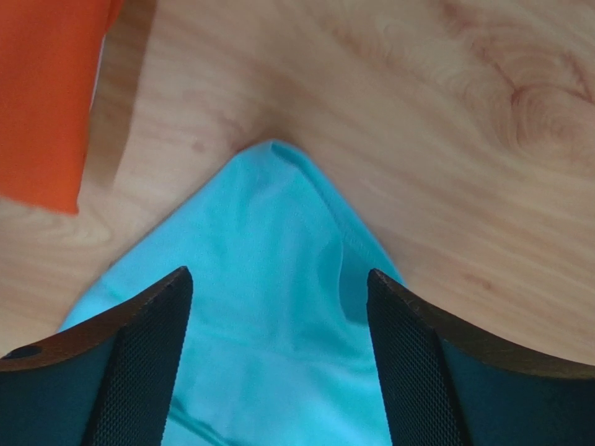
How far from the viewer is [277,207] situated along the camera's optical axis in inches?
9.36

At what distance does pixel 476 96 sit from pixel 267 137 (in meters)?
0.12

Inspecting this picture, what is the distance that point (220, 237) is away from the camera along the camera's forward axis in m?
0.24

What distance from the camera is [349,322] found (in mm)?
270

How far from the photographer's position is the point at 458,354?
0.07 metres

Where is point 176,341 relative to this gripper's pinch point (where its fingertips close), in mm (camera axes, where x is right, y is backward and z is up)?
(-31, 24, -17)

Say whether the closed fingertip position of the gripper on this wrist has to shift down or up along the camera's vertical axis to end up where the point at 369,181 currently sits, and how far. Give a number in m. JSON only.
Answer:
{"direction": "up", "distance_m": 0.045}

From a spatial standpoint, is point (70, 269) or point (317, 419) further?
point (317, 419)

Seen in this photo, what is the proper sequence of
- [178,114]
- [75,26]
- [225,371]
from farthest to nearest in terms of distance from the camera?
[225,371] > [178,114] > [75,26]

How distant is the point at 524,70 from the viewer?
22.1 centimetres

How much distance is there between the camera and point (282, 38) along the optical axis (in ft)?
0.68

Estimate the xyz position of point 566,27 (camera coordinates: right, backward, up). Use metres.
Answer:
(0.140, -0.214, 0.102)

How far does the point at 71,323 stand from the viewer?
259mm

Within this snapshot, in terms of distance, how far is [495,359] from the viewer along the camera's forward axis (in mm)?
71

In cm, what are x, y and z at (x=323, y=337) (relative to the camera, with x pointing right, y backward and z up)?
(1.7, -27.4, -7.8)

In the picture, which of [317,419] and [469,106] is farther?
[317,419]

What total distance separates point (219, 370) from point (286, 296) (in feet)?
0.25

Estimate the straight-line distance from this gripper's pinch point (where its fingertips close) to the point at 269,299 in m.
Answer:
0.12

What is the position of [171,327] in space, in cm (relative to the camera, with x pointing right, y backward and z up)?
(-3.8, -11.8, -3.1)

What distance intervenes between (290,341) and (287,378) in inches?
1.29

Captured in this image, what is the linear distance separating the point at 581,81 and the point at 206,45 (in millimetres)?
203

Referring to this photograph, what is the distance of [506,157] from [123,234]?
0.23m

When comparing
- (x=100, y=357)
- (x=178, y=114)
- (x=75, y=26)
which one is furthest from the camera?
(x=178, y=114)

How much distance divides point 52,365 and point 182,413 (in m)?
0.27

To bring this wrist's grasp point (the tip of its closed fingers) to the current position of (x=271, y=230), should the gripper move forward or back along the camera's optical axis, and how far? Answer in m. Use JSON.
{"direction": "forward", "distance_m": 0.094}

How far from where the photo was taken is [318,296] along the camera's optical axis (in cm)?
26.2

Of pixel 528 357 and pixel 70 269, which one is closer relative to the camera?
pixel 528 357
